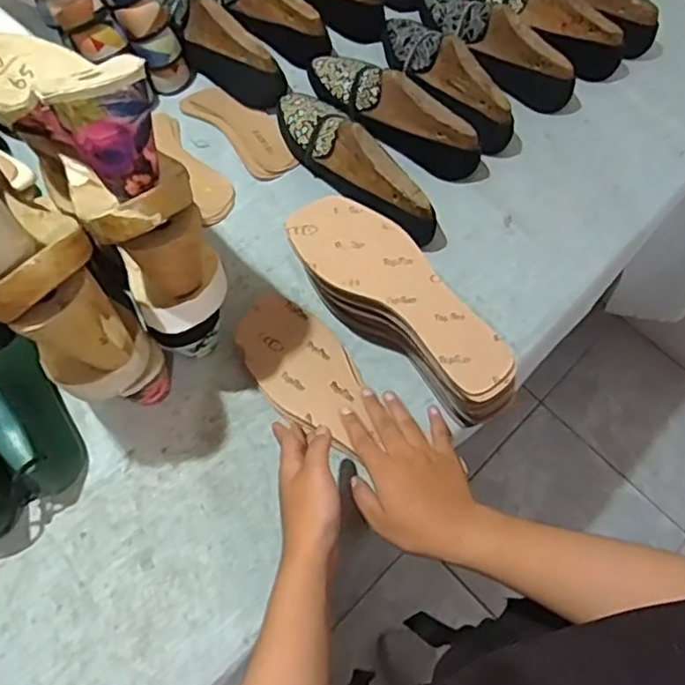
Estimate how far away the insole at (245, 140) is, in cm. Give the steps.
Edge pixels: (201, 89), (290, 171)
Real size ≈ 14.7 cm
Size in pixels = sqrt((290 - 201)^2 + (171 - 89)^2) = 121 px
Focal length ≈ 630 px
Distance from the camera = focal length * real size / size in pixels = 630 * 14.7 / 121 = 76.5 cm
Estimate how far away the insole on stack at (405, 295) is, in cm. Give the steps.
Edge pixels: (301, 207), (515, 378)
Real size ≈ 24.9 cm
Size in pixels = sqrt((515 - 301)^2 + (378 - 207)^2) = 274 px
Distance from the camera = focal length * real size / size in pixels = 630 * 24.9 / 274 = 57.3 cm
